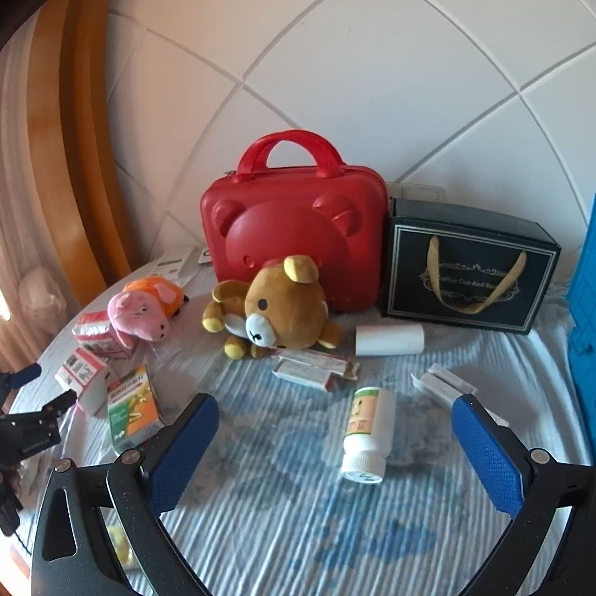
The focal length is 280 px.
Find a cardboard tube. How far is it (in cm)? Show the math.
Position in the image: (375, 340)
Opposite edges: (356, 341), (424, 339)
Size in pixels = √((424 − 356)² + (341 − 339)²) = 68 px
Actual size ≈ 9.7 cm
Depth = focal length × actual size / size in pixels = 280 × 9.7 / 68 = 39.9 cm
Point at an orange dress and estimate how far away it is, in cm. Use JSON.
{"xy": [146, 284], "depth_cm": 42.5}
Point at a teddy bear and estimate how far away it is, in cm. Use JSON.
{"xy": [278, 311], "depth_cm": 34.3}
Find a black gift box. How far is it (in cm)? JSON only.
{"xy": [479, 249], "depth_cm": 36.0}
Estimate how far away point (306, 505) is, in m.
0.247
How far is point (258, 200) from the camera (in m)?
0.368
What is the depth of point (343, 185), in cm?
34.7
